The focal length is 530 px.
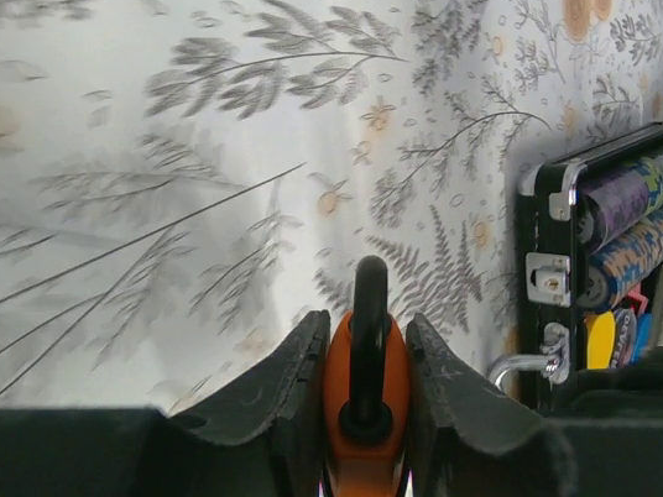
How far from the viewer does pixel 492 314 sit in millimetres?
294

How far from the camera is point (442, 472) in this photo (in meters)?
0.067

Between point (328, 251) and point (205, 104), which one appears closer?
point (205, 104)

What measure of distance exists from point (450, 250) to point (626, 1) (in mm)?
260

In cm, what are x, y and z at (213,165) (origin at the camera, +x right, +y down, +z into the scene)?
(-3.6, -2.6, 17.0)

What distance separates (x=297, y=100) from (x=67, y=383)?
0.372 feet

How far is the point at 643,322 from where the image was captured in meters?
0.405

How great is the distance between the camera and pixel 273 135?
183mm

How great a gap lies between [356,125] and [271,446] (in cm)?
16.0

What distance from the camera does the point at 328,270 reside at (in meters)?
0.207

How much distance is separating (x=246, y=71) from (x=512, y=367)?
0.211 m

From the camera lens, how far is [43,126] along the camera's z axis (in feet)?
0.452

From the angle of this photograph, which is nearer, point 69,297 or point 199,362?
point 69,297

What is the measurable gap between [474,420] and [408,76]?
18.0 cm

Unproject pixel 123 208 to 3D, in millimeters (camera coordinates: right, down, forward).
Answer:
(-58, -11, 153)

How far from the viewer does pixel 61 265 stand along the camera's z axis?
0.144 m

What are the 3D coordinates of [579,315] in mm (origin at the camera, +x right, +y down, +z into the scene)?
(139, 38, 287)

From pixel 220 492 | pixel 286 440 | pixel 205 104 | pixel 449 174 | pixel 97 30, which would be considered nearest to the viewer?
pixel 220 492

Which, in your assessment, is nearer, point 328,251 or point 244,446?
point 244,446

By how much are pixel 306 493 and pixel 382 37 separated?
6.83 inches

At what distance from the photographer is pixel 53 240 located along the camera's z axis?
0.142 meters

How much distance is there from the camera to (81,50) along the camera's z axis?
14.1cm

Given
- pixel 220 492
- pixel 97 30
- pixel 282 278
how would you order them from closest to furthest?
1. pixel 220 492
2. pixel 97 30
3. pixel 282 278
